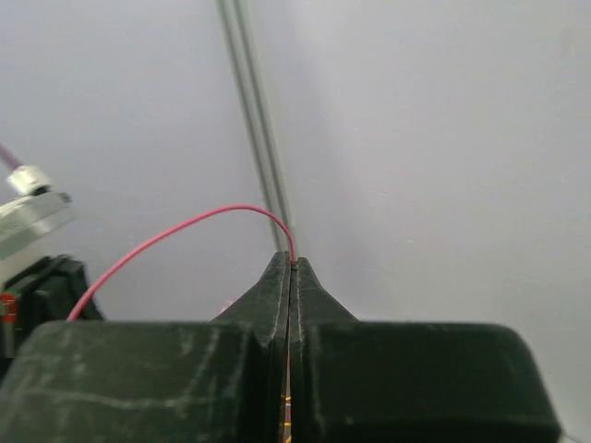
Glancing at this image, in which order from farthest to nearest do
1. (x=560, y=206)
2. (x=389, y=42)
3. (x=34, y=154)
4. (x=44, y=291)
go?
(x=34, y=154) > (x=389, y=42) > (x=560, y=206) > (x=44, y=291)

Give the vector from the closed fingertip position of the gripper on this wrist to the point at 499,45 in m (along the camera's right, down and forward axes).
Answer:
(0.165, -0.159, 0.138)

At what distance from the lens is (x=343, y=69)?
0.415 metres

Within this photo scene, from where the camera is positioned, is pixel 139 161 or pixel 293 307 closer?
pixel 293 307

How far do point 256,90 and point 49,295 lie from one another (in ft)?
1.294

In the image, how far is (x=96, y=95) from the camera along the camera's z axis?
1.404 feet

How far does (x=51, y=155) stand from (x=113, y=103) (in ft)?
0.307

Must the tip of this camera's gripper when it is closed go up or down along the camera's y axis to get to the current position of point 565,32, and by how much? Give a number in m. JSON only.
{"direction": "up", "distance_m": 0.151}

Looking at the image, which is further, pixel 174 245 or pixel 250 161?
pixel 250 161

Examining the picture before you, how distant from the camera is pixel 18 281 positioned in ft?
0.799

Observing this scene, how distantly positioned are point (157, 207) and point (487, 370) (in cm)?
51.4

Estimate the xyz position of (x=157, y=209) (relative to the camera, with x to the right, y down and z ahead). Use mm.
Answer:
(-194, -17, 501)

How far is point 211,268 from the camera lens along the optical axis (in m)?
0.574

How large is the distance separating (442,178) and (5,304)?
379 millimetres

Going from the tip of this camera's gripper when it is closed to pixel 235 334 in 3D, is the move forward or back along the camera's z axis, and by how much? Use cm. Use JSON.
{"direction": "back", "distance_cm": 11.2}

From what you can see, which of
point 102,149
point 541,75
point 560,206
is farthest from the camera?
point 102,149

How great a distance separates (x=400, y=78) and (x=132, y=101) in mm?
325

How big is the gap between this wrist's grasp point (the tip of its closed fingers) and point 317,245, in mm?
456

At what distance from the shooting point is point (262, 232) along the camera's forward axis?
62.3 cm

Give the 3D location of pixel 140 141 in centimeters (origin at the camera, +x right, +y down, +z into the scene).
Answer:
(-20.3, -10.4, 46.9)

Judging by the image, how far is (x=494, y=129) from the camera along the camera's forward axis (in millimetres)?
316

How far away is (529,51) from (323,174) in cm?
28.9

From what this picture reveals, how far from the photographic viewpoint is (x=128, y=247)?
487 millimetres

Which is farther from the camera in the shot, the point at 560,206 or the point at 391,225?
the point at 391,225

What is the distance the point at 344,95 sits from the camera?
0.429 meters

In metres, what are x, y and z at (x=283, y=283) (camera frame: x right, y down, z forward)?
(-0.004, 0.019, 0.110)

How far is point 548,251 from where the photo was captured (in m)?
0.323
